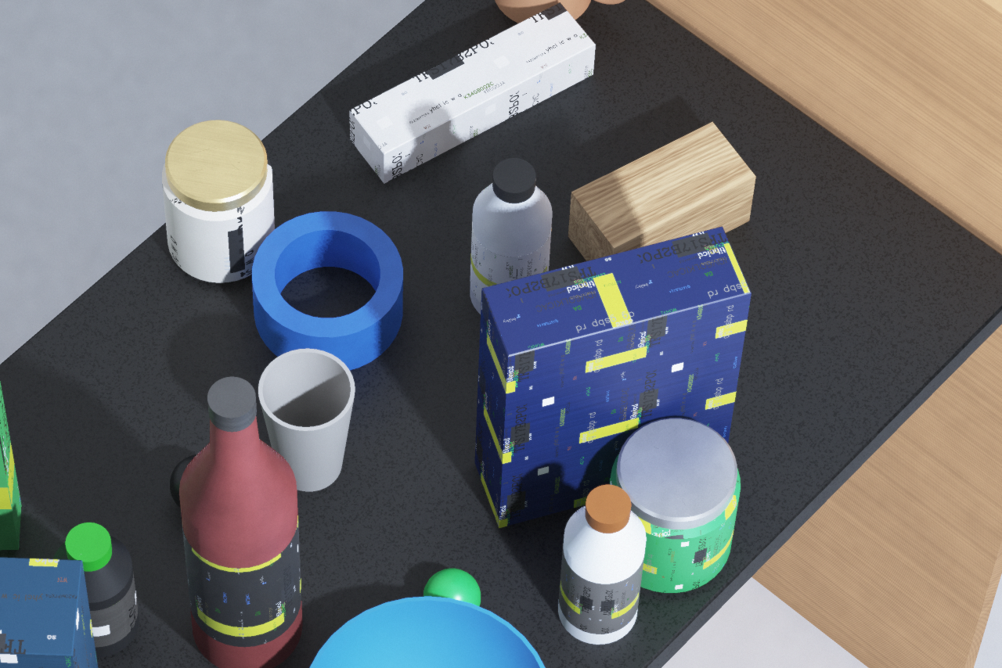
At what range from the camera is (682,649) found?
3.42 metres

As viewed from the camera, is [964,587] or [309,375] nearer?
[309,375]

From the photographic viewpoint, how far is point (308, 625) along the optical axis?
250.0 cm

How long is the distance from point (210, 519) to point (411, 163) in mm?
472

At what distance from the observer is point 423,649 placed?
2.47 m

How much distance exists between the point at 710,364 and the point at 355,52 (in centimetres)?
140.8

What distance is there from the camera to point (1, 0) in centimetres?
381.1

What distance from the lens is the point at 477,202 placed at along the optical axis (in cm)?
256.1

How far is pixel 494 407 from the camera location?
2.44 metres

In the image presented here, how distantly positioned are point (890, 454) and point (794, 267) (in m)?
0.49

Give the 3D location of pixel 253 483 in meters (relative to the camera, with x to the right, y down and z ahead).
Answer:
(-0.157, 0.095, 2.300)

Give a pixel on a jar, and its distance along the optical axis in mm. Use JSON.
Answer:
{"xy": [680, 500], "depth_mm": 2443}

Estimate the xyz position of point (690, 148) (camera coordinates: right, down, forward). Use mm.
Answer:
(139, -136, 2655)

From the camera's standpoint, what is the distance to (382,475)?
8.417ft

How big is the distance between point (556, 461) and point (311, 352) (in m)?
0.18

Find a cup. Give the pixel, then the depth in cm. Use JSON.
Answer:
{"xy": [308, 413], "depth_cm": 255.6}

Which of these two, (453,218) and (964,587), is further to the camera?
(964,587)

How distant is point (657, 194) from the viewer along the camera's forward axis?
2632mm
